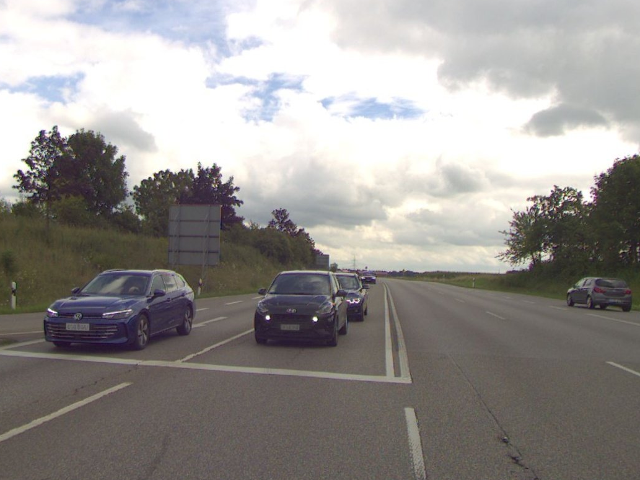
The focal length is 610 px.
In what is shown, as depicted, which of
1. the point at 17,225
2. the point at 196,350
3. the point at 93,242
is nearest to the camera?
the point at 196,350

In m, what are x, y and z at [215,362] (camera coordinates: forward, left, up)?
(9.27, 1.62, -1.82)

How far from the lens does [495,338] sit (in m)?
13.9

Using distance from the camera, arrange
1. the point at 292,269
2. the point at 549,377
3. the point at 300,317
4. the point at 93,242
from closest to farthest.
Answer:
1. the point at 549,377
2. the point at 300,317
3. the point at 93,242
4. the point at 292,269

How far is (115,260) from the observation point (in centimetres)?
3279

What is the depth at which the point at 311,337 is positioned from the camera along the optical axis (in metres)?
12.8

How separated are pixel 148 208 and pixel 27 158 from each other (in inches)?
1027

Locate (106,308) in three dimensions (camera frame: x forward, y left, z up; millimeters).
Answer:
(10400, 3816, -1171)

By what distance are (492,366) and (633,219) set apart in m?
47.1

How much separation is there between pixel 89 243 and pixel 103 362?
87.1ft

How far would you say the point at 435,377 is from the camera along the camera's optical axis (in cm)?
869

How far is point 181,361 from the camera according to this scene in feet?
30.2

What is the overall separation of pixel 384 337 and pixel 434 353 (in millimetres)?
2285

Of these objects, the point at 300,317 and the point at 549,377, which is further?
the point at 300,317

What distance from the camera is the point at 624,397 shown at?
25.7 ft

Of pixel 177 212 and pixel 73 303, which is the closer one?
pixel 73 303

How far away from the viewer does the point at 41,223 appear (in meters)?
32.7

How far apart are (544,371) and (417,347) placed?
2.53 meters

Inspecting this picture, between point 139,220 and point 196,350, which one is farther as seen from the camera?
point 139,220

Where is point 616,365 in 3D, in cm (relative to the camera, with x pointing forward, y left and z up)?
(1060, -460, -192)

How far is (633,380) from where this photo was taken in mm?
9068

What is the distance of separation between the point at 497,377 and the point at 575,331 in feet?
27.7

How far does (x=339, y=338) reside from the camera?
12916 millimetres
